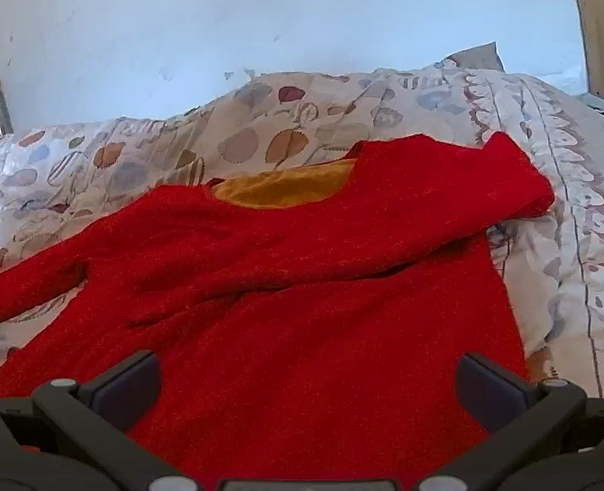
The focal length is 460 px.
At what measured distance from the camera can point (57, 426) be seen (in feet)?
0.225

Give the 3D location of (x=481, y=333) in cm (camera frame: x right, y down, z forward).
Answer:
(8.9, 4.4, 21.4)

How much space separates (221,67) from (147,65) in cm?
30.0

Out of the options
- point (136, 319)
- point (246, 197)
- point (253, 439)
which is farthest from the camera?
point (246, 197)

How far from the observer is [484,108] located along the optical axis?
22.80 inches

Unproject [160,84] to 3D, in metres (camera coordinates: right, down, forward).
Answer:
(-0.525, -0.596, 1.575)

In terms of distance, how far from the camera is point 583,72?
4.188ft

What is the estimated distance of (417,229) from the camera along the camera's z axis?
12.92 inches

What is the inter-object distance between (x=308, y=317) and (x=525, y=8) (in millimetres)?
1466

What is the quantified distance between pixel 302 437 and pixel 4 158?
3.043 feet

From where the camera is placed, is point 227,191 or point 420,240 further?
point 227,191

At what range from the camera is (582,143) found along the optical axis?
1.513ft

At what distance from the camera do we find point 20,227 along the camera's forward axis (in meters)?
0.606

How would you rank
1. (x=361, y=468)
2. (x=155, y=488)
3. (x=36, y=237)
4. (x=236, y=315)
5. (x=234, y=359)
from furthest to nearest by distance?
1. (x=36, y=237)
2. (x=236, y=315)
3. (x=234, y=359)
4. (x=361, y=468)
5. (x=155, y=488)

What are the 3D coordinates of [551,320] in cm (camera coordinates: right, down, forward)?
(13.7, 4.1, 22.4)

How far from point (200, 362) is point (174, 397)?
0.029 m

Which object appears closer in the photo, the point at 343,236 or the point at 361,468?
the point at 361,468

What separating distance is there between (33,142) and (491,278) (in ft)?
2.970

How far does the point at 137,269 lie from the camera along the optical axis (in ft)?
1.190

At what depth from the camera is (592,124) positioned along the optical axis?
1.681ft

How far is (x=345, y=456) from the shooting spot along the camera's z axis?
16.8cm

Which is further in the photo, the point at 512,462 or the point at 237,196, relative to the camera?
the point at 237,196

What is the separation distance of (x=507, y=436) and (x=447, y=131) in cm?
54.6
